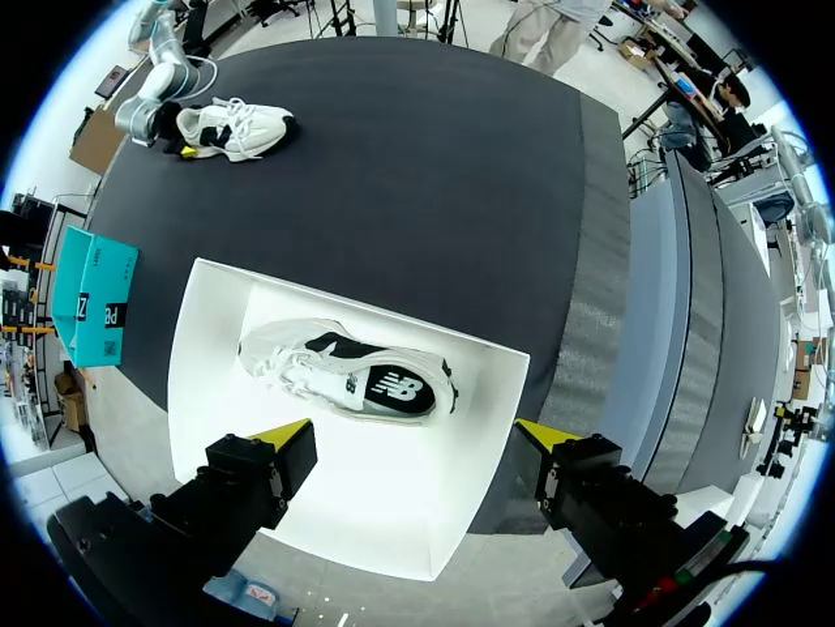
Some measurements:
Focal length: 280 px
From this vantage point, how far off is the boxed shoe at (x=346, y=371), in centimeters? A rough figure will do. 28 cm
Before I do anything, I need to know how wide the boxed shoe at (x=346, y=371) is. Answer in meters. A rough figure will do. 0.08 m
